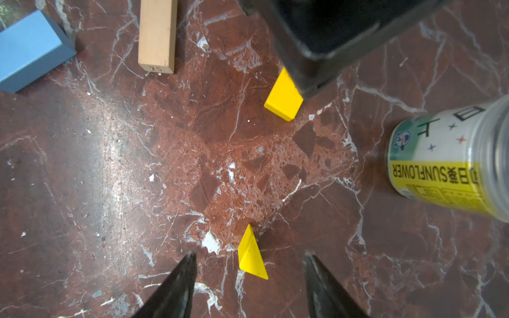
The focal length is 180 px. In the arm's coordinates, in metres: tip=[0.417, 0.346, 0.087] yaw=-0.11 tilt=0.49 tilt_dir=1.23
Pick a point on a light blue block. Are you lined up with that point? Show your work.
Light blue block: pixel (41, 45)
Going straight down, the gripper lands at: (240, 216)
Error right in the image ≈ -0.157 m
Error up in the image ≈ 0.133 m
Image right, in the arm's axes = (cos(yaw), sin(yaw)) = (cos(-0.11), sin(-0.11)) = (0.994, -0.110)
Image up, in the arm's axes = (-sin(yaw), cos(yaw)) = (0.110, 0.994)
Move = error right × image right + error up × image up = -0.157 × (0.994, -0.110) + 0.133 × (0.110, 0.994) = (-0.141, 0.149) m
New position = tip + move = (0.417, 0.346) + (-0.141, 0.149) = (0.276, 0.495) m
Distance to move = √((-0.141)² + 0.149²) = 0.205 m
Lined up (within 0.02 m)? 0.205 ≥ 0.02, so no
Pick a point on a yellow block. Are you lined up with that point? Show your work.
Yellow block: pixel (283, 102)
Going straight down, the gripper lands at: (240, 216)
Error right in the image ≈ 0.036 m
Error up in the image ≈ 0.099 m
Image right, in the arm's axes = (cos(yaw), sin(yaw)) = (cos(-0.11), sin(-0.11)) = (0.994, -0.110)
Image up, in the arm's axes = (-sin(yaw), cos(yaw)) = (0.110, 0.994)
Move = error right × image right + error up × image up = 0.036 × (0.994, -0.110) + 0.099 × (0.110, 0.994) = (0.047, 0.094) m
New position = tip + move = (0.417, 0.346) + (0.047, 0.094) = (0.464, 0.440) m
Distance to move = √(0.047² + 0.094²) = 0.105 m
Lined up (within 0.02 m)? 0.105 ≥ 0.02, so no
